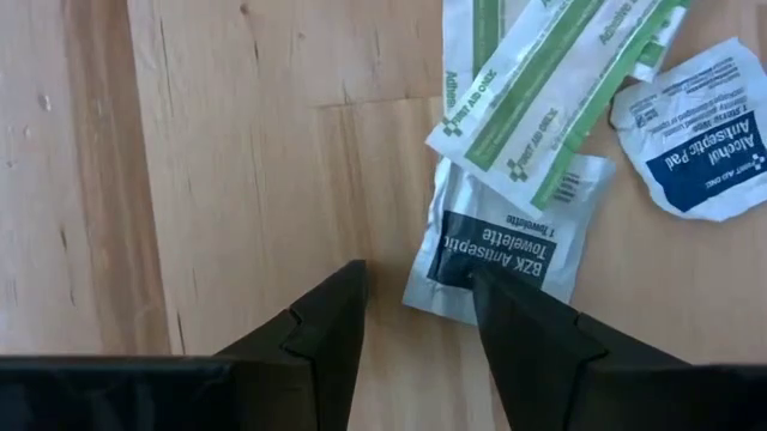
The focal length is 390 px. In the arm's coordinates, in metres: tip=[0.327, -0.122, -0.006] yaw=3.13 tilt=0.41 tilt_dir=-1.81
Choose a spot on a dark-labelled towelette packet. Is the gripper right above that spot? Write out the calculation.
Dark-labelled towelette packet: at (505, 240)
Spot straight below the gripper: (421, 287)
Offset right in the picture ≈ 0.020 m
Offset up in the picture ≈ 0.013 m
Picture right, in the arm's axes = (cos(yaw), sin(yaw)) = (cos(3.13), sin(3.13)) = (-1.000, 0.012)
Picture up, in the arm's axes = (-sin(yaw), cos(yaw)) = (-0.012, -1.000)
Move = offset right · picture right + offset up · picture up = 0.020 · (-1.000, 0.012) + 0.013 · (-0.012, -1.000) = (-0.020, -0.013) m
New position = tip + move = (0.327, -0.122) + (-0.020, -0.013) = (0.307, -0.135) m
Distance to move = √((-0.020)² + (-0.013)²) = 0.024 m
Lined up (within 0.02 m)? 0.024 ≥ 0.02, so no
